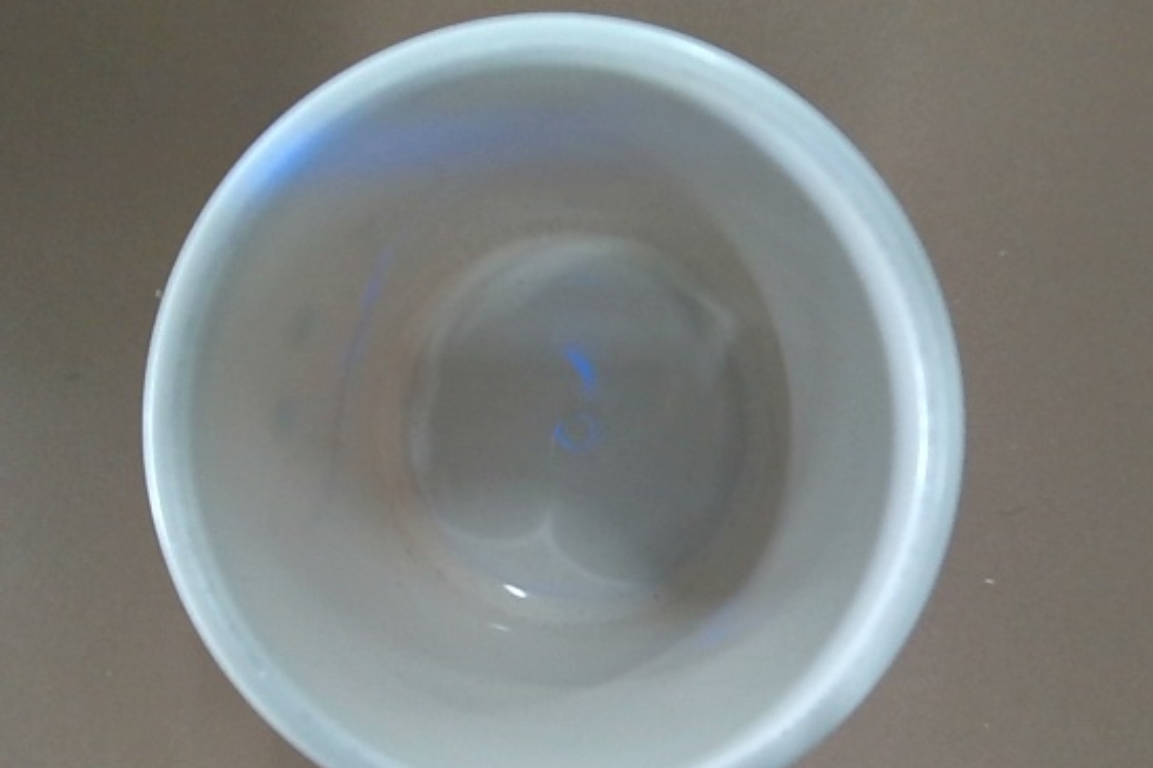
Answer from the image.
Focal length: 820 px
The cup located at (554, 398) is approximately 97 mm in width.
From where the picture was taken, the cup located at (554, 398) is about 176 mm away.
